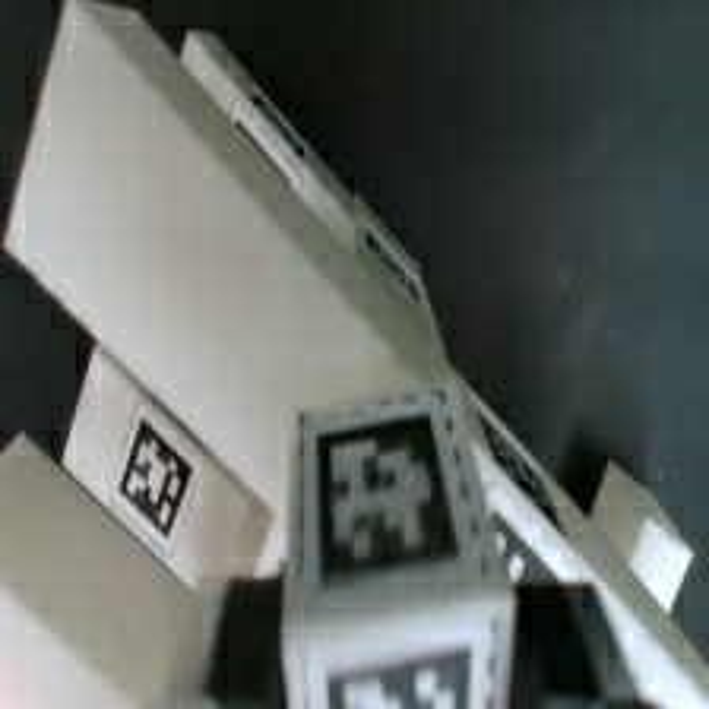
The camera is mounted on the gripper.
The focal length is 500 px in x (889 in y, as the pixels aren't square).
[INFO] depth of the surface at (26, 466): 13.7 centimeters
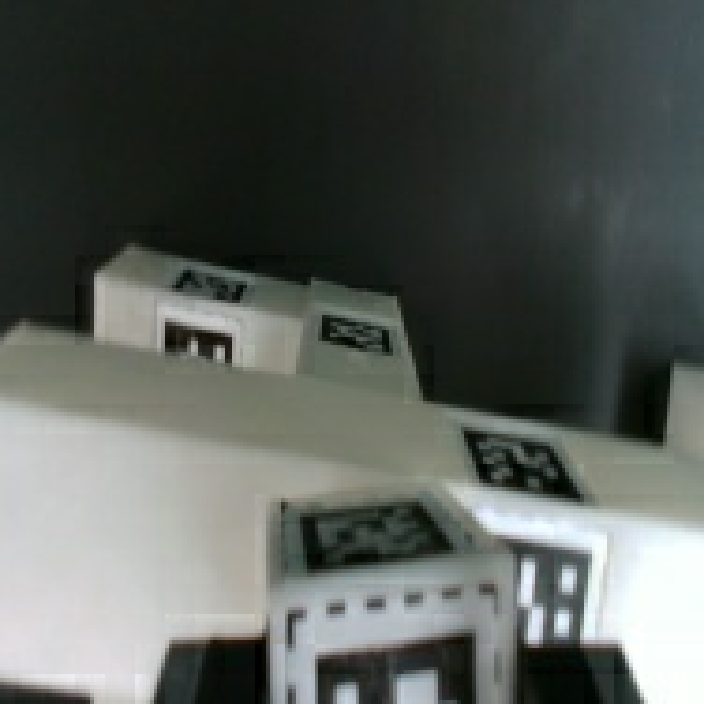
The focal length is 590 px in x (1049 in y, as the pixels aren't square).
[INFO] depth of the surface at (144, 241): 19.7 centimeters
